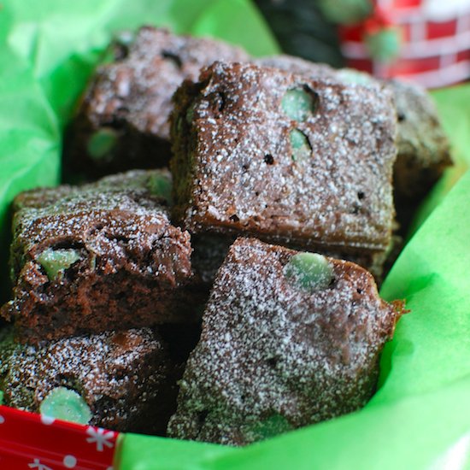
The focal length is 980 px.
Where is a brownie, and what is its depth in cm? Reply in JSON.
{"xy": [281, 346], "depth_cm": 21.0}
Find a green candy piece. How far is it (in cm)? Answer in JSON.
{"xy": [66, 406], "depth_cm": 22.0}
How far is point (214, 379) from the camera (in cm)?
21.0
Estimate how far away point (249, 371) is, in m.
0.211
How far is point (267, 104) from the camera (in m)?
0.241
